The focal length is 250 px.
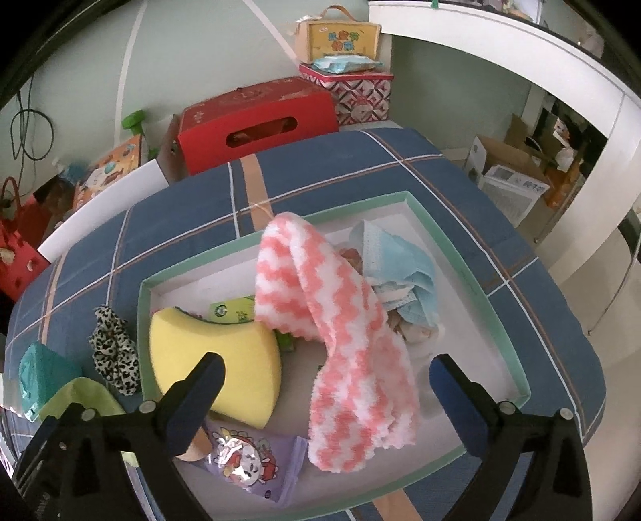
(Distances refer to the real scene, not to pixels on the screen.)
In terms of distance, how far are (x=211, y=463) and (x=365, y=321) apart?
150 mm

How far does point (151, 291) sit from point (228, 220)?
0.400 ft

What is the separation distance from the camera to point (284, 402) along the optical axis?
0.557 feet

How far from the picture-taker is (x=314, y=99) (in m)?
0.406

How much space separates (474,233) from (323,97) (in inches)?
16.15

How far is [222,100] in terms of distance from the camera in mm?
433

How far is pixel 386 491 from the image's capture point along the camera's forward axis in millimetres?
121

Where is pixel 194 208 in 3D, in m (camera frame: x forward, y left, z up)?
(0.288, 0.176, 0.100)

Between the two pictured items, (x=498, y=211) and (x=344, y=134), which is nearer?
(x=498, y=211)

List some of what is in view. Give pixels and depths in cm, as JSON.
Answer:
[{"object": "pink sock", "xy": [345, 341], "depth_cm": 12.1}]

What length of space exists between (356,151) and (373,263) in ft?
0.788

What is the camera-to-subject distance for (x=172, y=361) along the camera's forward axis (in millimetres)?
136

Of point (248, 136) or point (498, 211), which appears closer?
point (498, 211)

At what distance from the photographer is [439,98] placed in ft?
2.357

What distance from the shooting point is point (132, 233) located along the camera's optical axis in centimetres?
27.6

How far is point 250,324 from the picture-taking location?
14.3 cm

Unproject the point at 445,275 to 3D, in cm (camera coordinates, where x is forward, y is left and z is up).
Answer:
(21.4, -11.4, 0.7)

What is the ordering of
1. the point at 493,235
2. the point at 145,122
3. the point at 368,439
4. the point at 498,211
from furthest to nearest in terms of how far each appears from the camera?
the point at 145,122, the point at 498,211, the point at 493,235, the point at 368,439
